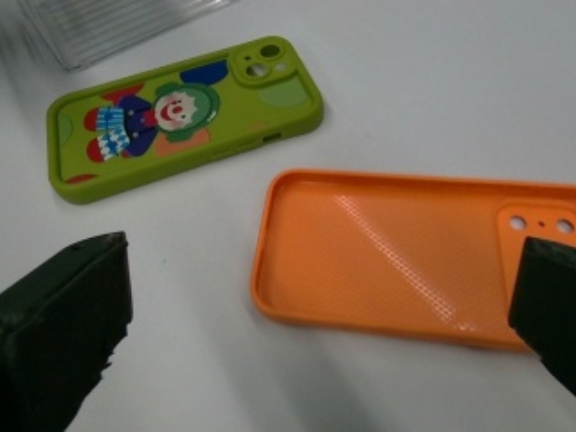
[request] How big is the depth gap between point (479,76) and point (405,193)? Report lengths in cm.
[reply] roughly 4.0 cm
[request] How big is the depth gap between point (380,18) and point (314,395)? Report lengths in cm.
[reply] roughly 11.3 cm
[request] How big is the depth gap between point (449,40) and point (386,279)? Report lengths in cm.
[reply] roughly 7.8 cm
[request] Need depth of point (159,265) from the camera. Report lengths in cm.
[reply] roughly 18.6 cm
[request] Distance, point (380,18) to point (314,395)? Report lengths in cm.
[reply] roughly 24.0 cm
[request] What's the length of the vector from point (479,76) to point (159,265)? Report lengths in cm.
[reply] roughly 21.1 cm
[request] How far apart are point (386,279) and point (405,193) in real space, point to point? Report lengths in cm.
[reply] roughly 4.7 cm
